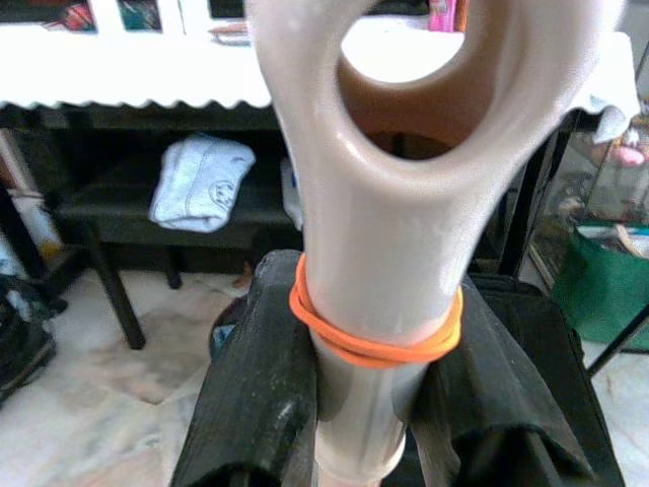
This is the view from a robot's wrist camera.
Distance of the beige broom handle at pixel (374, 254) from the lens? [cm] Round it. Reply in plain English.
Answer: Its depth is about 6 cm.
Need depth of the point at (115, 289) from the camera. [cm] Round it. Reply in plain English.
Answer: About 94 cm from the camera.
Which one is more in the foreground, the point at (19, 150) or the point at (399, 326)? Reply in plain English.
Answer: The point at (399, 326), it seems.
distance camera the point at (307, 51)
[cm] Round it. Reply in plain English.
Answer: 5 cm or so.
Tell me the distance from the viewpoint to the point at (517, 277). [cm] Round it. Reply in plain English.
Answer: Approximately 97 cm.
Please report the distance between the lens and the point at (212, 189). [cm] Round it. Reply in plain English.
Answer: 77 cm.
how far is it the point at (517, 277) to the beige broom handle at pixel (374, 254)
[cm] Round it. Reply in plain English.
Answer: It comes to 102 cm.
